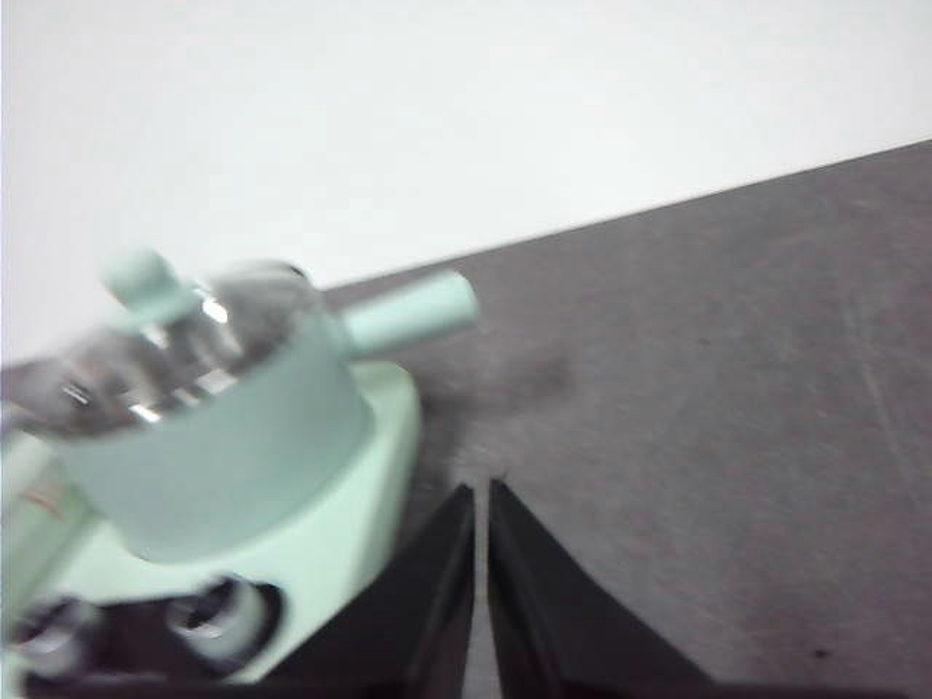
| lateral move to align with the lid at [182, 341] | 15.4 cm to the left |
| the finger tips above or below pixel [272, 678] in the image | above |
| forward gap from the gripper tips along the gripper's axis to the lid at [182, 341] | 21.8 cm |
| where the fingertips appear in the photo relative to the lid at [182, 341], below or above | below |
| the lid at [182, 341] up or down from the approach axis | down |
